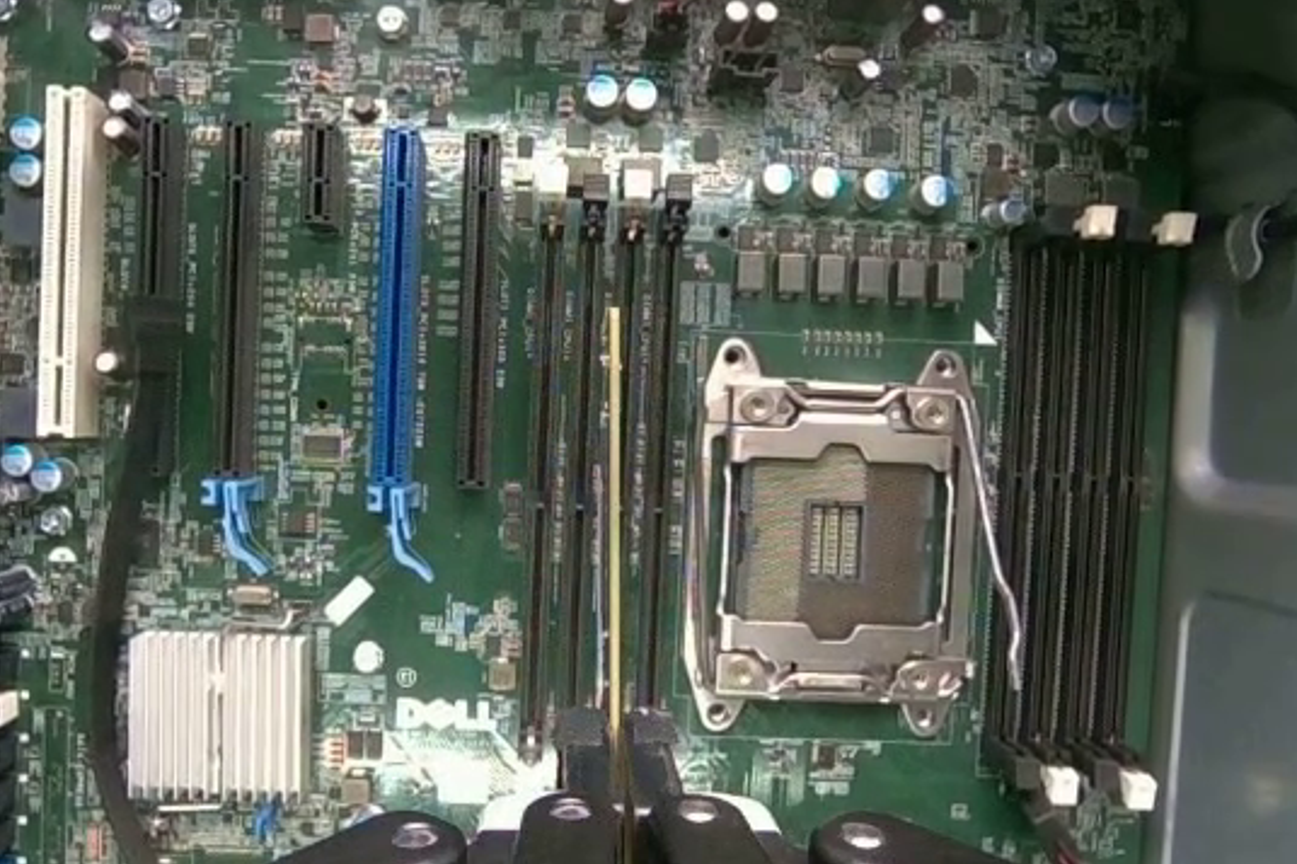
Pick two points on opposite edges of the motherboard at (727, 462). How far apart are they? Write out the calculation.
Actual size ≈ 30.3 cm
Edge pixels: (3, 464), (1165, 462)
Size in the image = √((1165 − 3)² + (464 − 462)²) = 1162 px
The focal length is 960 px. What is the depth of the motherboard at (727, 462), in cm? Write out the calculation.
Distance from the camera = focal length × actual size ÷ size in the image = 960 × 30.3 ÷ 1162 = 25.0 cm
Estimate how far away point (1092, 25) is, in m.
0.251
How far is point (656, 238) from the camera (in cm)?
24.6
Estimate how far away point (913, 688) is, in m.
0.249
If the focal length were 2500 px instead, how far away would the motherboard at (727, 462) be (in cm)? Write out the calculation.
Distance from the camera = focal length × actual size ÷ size in the image = 2500 × 30.3 ÷ 1162 = 65.2 cm
